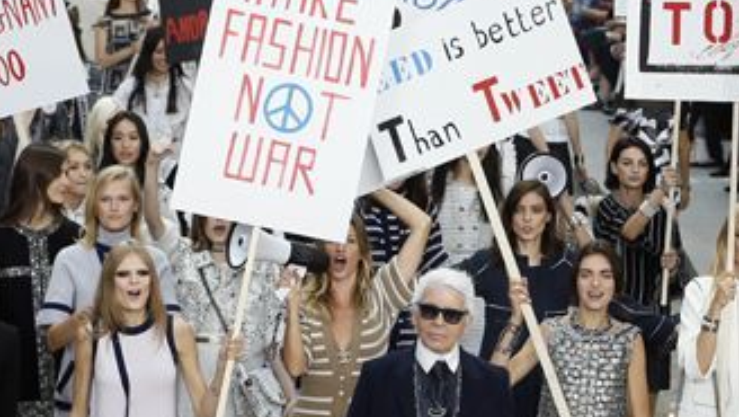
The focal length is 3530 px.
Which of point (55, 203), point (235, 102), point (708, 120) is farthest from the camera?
point (708, 120)

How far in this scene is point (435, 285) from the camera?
12.3 metres

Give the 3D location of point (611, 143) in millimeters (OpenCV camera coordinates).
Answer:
(1197, -323, 17458)

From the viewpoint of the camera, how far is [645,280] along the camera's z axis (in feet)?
54.0

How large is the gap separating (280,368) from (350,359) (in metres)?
0.29

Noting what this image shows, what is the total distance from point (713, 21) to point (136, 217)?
242 centimetres

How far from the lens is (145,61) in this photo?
1941cm

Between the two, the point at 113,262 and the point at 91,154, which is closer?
the point at 113,262

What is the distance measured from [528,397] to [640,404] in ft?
3.90

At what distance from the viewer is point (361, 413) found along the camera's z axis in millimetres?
12244

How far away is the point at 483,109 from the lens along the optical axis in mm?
13093

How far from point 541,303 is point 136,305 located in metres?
2.17

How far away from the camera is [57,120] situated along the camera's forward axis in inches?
786

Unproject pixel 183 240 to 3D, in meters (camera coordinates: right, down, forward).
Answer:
(-0.74, 0.13, 14.00)

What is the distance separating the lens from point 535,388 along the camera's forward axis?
46.0ft

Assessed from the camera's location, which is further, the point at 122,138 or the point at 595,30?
the point at 595,30

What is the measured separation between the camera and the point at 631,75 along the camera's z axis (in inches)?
555

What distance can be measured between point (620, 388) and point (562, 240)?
2027mm

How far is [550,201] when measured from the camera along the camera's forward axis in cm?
1446

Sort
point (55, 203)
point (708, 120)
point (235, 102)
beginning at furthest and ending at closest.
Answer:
point (708, 120) > point (55, 203) > point (235, 102)

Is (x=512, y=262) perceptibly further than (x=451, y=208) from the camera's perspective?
No

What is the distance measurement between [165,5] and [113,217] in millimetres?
3273

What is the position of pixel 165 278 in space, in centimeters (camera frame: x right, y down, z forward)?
(-79, 27, 1362)
